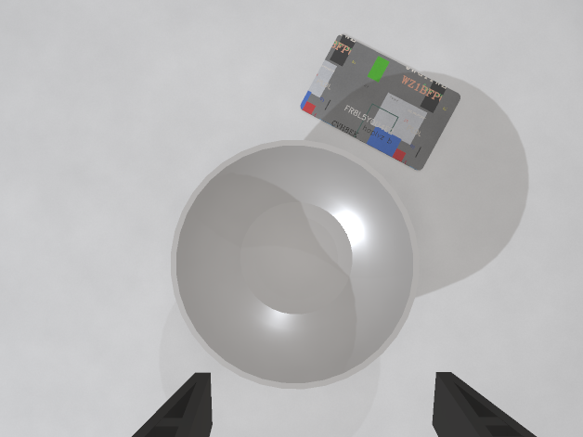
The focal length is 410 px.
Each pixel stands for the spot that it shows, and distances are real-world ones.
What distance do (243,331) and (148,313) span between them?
68 millimetres

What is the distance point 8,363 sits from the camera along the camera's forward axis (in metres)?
0.267

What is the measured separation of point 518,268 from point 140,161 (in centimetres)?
24.5

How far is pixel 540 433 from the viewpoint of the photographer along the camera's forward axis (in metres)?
0.249

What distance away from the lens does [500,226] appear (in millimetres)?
253

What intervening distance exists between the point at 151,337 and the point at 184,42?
0.190m

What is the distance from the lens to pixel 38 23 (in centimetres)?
27.1

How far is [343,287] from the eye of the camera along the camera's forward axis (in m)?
0.252

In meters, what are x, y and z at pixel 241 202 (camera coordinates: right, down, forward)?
(-0.030, -0.009, 0.246)

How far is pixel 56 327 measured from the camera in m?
0.265

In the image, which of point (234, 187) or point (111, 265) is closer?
point (234, 187)

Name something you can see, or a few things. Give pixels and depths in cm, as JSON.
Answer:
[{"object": "bowl", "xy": [294, 264], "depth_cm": 25.5}, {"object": "card", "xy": [380, 102], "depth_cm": 25.7}]

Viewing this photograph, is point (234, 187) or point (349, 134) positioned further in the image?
point (349, 134)

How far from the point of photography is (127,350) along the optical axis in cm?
26.3

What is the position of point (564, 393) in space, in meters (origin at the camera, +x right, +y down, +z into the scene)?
(0.165, 0.106, 0.249)

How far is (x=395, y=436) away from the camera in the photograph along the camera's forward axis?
0.830 feet

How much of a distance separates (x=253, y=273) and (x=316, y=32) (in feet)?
0.515
